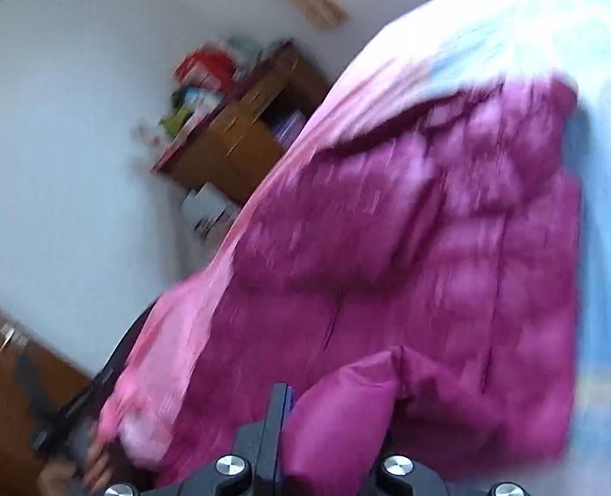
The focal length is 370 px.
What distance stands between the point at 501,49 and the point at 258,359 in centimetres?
55.6

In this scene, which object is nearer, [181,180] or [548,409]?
[548,409]

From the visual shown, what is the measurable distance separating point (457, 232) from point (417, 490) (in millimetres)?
232

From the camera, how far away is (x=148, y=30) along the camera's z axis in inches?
82.56

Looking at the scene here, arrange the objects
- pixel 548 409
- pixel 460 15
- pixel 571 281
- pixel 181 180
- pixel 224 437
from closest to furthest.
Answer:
pixel 548 409, pixel 571 281, pixel 224 437, pixel 460 15, pixel 181 180

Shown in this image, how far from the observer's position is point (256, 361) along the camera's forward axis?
0.35 metres

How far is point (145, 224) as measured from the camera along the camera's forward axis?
6.313 feet

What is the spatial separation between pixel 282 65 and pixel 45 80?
1466mm

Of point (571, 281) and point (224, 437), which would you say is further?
point (224, 437)

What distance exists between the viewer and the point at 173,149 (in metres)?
1.80

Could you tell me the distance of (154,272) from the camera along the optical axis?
191.2cm

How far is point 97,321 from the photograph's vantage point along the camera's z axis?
164.4 cm

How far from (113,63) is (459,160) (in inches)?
93.91

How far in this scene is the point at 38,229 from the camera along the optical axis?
1509 millimetres

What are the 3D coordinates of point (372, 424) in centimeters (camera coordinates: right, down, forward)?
(1.7, 4.3, 8.2)

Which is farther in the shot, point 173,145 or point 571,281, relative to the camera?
point 173,145

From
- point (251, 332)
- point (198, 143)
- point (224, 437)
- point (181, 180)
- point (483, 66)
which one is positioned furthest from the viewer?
point (181, 180)

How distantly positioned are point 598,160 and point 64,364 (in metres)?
1.89

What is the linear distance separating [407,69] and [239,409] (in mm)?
664

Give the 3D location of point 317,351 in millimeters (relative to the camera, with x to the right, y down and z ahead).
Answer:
(10, 87, 303)

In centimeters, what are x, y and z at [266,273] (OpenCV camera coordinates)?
(-4.7, 3.1, 44.1)

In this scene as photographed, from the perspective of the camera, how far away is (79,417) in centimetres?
31.8

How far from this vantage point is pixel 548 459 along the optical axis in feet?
0.43
